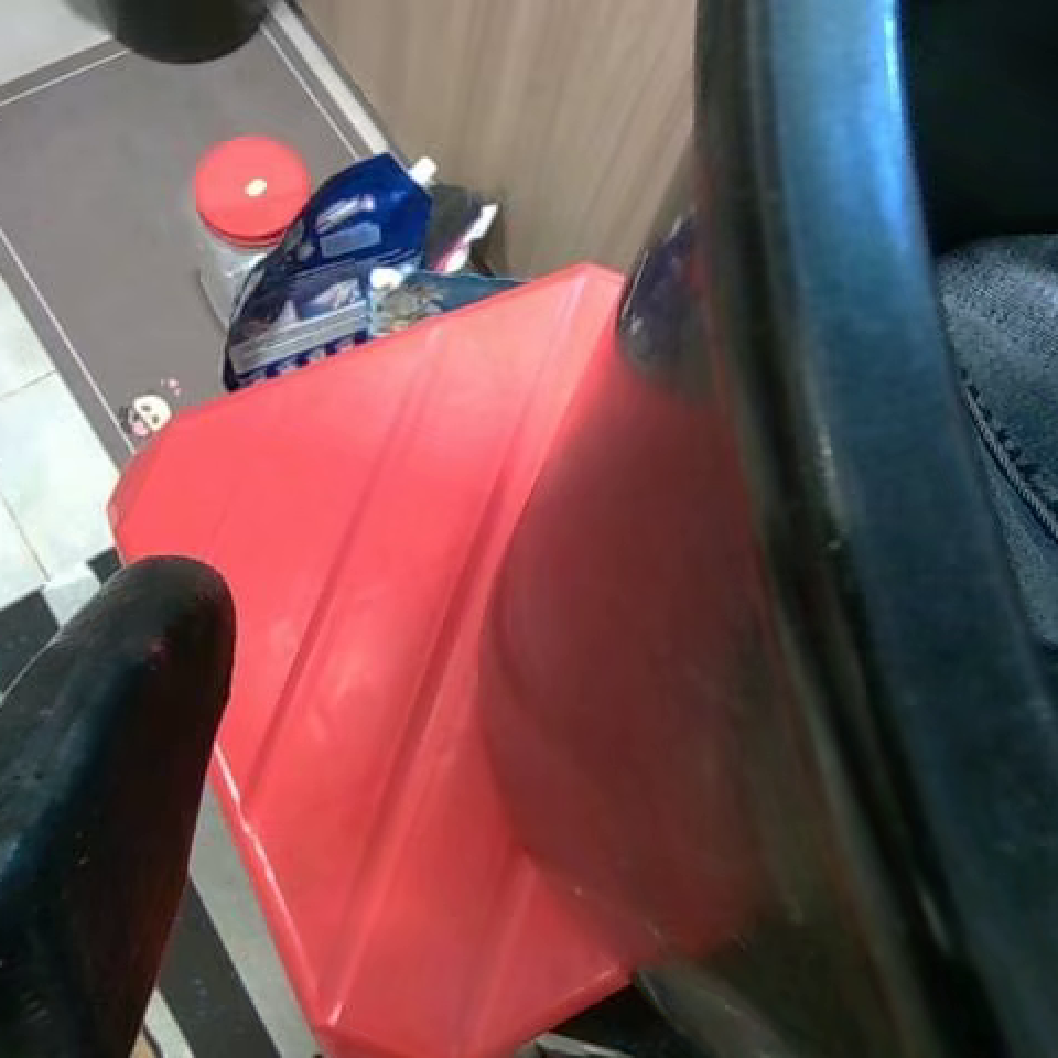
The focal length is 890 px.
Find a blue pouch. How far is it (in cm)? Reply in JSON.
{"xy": [322, 263], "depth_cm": 79.0}
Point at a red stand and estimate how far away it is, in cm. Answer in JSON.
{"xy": [400, 664], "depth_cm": 33.2}
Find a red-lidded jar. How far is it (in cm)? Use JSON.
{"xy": [252, 197], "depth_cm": 81.9}
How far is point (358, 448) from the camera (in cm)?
35.9
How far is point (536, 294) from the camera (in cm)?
38.9
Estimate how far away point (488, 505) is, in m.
0.355
